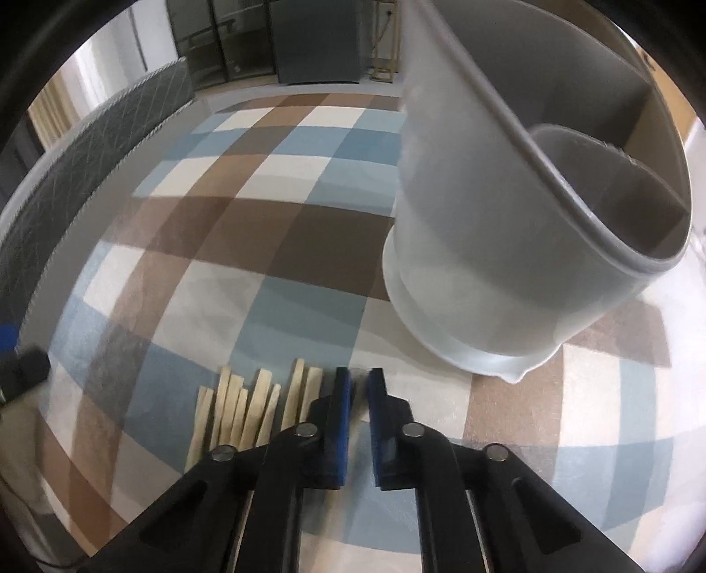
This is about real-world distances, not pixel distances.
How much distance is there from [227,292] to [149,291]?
7.2cm

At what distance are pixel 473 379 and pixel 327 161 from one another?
201mm

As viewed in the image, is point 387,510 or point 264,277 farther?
point 264,277

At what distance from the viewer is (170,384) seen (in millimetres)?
126

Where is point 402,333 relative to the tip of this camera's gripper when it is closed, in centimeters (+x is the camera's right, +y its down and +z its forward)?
(2.1, -2.2, 1.2)

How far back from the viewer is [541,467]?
0.104 metres

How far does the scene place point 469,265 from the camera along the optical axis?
0.230ft

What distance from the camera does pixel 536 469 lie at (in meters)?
0.104

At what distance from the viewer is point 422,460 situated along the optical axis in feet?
0.216

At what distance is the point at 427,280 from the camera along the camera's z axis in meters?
0.095

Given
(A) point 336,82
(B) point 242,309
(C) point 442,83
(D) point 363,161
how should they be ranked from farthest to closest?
(A) point 336,82 → (D) point 363,161 → (B) point 242,309 → (C) point 442,83

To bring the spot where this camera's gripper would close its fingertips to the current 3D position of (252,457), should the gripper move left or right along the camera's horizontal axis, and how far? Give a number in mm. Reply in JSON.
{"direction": "left", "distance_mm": 34}

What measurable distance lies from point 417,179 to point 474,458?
0.281ft

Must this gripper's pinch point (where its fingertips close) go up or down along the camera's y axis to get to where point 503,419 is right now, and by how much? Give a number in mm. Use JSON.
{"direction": "down", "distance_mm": 23}

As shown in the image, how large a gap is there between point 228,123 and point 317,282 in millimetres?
292

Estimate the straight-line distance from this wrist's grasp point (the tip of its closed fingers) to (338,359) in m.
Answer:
0.016

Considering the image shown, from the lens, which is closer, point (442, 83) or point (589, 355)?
point (442, 83)

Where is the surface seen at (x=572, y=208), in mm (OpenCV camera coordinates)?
(39, -18, 36)

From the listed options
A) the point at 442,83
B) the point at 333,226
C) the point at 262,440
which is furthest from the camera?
the point at 333,226

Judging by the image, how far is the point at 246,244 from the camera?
0.170 meters

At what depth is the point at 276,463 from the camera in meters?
0.064

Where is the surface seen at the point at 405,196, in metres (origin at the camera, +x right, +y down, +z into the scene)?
(0.015, -0.037, 0.085)

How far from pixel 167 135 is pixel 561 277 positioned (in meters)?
0.964

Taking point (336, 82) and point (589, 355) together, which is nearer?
point (589, 355)

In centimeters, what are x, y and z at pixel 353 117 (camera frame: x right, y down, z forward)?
(-0.7, -21.4, 25.4)

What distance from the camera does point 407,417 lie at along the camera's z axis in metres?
0.091

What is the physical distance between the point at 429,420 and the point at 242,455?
0.087 metres
